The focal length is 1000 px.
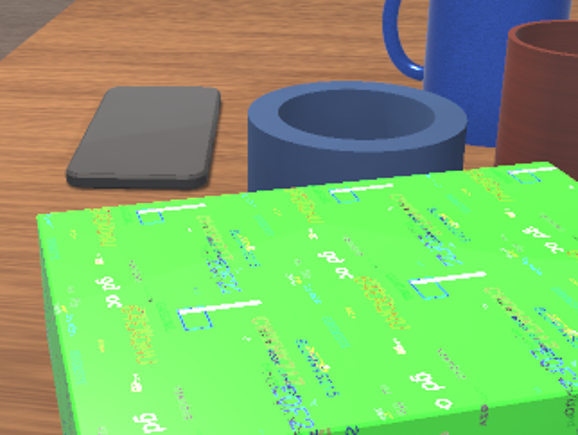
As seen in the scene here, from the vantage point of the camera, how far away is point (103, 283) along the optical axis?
320mm

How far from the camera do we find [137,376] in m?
0.273

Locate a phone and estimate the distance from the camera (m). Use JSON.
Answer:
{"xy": [148, 139], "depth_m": 0.568}

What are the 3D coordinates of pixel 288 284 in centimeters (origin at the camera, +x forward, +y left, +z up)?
(32.2, 0.0, -2.1)

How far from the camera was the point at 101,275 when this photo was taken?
0.324 meters

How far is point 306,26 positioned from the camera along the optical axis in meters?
0.845

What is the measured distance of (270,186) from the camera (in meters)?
0.474

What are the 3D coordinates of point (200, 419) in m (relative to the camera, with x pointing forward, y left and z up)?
(0.256, 0.023, -0.051)

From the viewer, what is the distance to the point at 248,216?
1.209ft

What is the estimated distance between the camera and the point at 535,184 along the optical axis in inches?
15.84

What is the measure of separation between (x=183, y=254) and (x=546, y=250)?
4.83 inches

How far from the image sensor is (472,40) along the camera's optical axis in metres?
0.568
